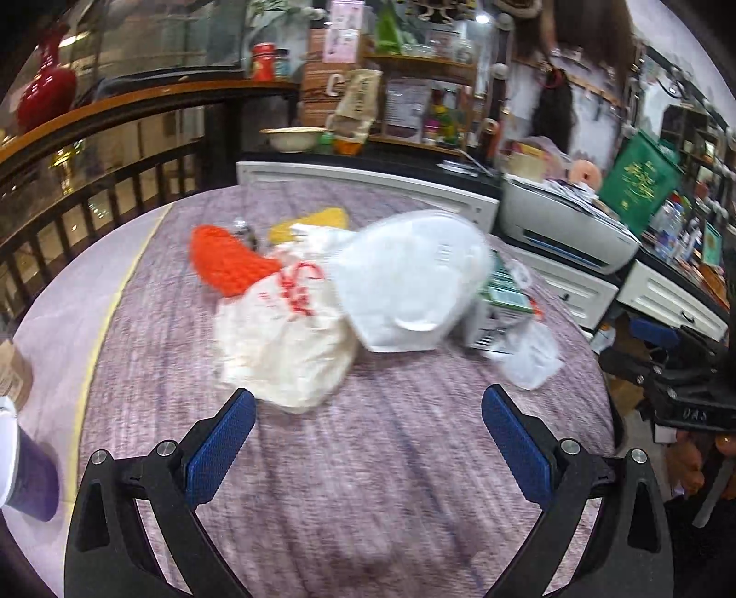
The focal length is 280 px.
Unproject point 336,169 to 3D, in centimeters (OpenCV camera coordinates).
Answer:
(-8.7, -36.4, 67.6)

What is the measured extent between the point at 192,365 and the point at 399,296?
164 millimetres

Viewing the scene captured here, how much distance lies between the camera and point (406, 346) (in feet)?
0.626

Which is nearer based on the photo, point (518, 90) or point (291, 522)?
point (291, 522)

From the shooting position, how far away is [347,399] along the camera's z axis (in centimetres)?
18.2

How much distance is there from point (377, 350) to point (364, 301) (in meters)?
0.032

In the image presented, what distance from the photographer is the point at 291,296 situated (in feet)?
0.686

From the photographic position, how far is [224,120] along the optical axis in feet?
3.242

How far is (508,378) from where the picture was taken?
0.669 feet

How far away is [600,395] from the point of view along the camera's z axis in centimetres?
19.0

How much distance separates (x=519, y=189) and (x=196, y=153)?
1444mm

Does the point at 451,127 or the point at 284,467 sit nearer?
the point at 284,467

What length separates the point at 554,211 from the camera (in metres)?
0.530

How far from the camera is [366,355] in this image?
0.214 metres

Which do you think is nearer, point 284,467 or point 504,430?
point 504,430

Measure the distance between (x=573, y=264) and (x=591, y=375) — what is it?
56.7 centimetres

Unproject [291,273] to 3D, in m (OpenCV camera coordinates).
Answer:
(-0.065, -0.029, 0.229)

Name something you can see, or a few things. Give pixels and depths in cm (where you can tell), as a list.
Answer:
- red vase (46, 97)
- white face mask (410, 281): 17.7 cm
- purple-grey tabletop (368, 460): 15.0 cm
